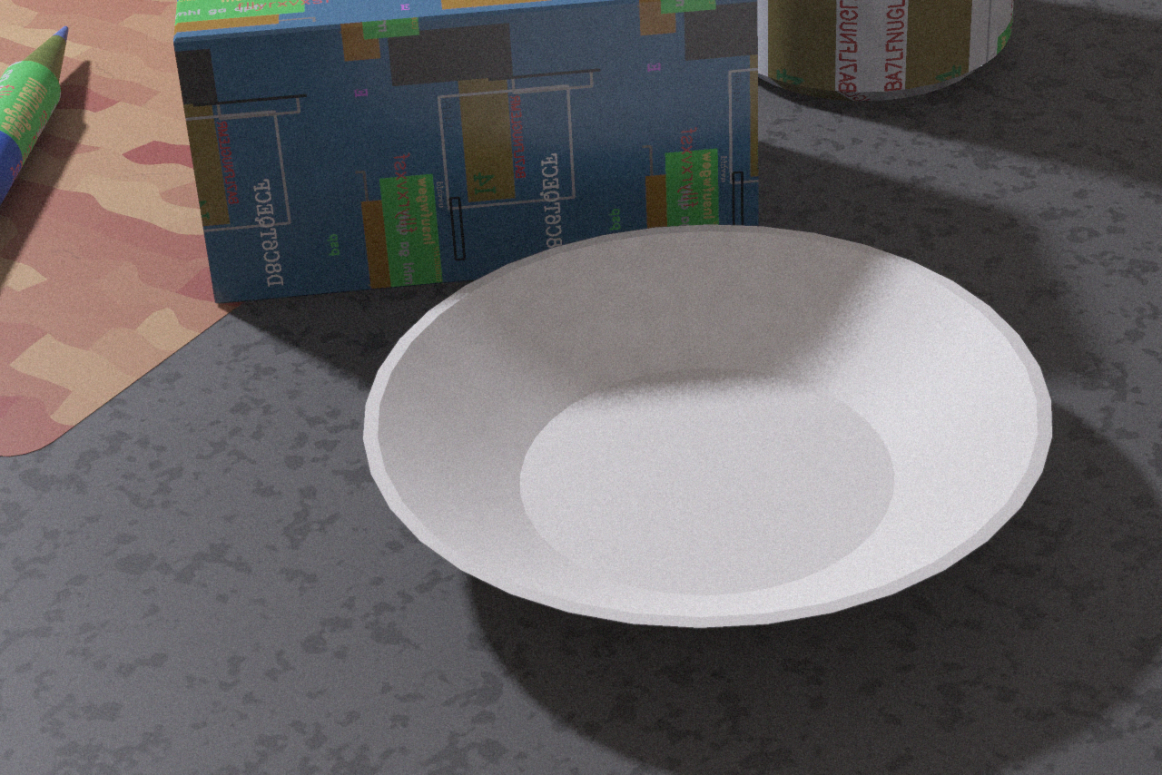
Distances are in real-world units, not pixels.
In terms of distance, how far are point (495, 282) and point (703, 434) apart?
61mm

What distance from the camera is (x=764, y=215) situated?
60.4 cm

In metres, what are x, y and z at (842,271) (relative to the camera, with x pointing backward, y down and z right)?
(-0.544, -0.027, 0.060)

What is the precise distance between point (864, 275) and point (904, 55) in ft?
0.384

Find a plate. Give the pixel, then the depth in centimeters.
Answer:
(707, 426), 52.4 centimeters

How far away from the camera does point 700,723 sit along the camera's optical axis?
452 mm

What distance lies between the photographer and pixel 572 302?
21.48 inches

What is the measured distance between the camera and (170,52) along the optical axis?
69.5cm

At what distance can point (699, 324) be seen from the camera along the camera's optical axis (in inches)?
21.54

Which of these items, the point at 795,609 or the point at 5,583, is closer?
the point at 795,609

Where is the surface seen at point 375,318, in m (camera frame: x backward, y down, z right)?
(-0.573, -0.017, -0.050)

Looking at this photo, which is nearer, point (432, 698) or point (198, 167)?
point (432, 698)

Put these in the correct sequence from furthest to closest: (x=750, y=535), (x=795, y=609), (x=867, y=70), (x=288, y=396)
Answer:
(x=867, y=70) > (x=288, y=396) > (x=750, y=535) > (x=795, y=609)

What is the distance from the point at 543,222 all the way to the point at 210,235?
0.080 m

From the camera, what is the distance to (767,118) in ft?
2.118

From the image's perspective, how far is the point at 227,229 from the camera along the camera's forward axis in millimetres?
568

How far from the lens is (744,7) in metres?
0.548

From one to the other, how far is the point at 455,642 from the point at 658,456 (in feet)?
0.226
